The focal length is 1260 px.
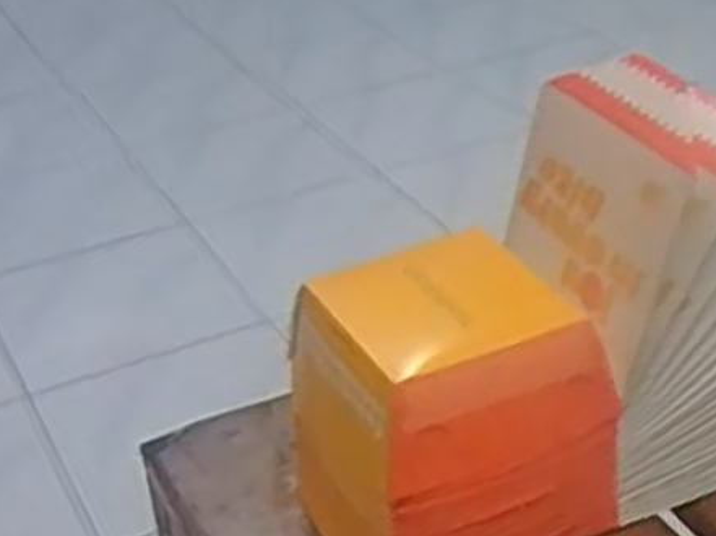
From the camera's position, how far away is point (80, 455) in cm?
145.5

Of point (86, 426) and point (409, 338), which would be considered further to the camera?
point (86, 426)

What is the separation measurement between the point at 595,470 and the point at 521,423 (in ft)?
0.153

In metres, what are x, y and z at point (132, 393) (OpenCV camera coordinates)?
(-0.257, 0.144, 1.454)

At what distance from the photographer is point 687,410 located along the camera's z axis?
0.543 meters

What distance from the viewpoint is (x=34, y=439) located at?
4.750 ft

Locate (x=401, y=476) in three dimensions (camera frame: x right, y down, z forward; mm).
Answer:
(17, 79, 478)

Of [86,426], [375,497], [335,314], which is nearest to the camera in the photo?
[375,497]

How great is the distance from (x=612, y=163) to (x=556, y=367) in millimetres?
88

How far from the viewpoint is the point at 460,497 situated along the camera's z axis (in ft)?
1.611

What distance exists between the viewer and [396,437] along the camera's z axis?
47.4cm

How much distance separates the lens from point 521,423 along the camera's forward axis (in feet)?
1.610

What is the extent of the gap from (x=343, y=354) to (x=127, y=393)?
0.995 meters

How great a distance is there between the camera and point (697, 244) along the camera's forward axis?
1.648 ft

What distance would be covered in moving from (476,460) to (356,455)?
0.047m

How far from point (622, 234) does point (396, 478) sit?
0.447ft

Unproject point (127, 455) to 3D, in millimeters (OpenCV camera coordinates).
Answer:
(-260, 212, 1438)

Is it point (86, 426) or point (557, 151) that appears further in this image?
point (86, 426)

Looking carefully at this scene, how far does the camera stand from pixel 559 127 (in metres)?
0.546

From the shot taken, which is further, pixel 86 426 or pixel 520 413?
pixel 86 426

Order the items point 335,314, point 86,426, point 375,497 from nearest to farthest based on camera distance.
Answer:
1. point 375,497
2. point 335,314
3. point 86,426

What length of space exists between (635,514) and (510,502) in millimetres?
83

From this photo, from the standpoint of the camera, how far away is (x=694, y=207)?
497 mm
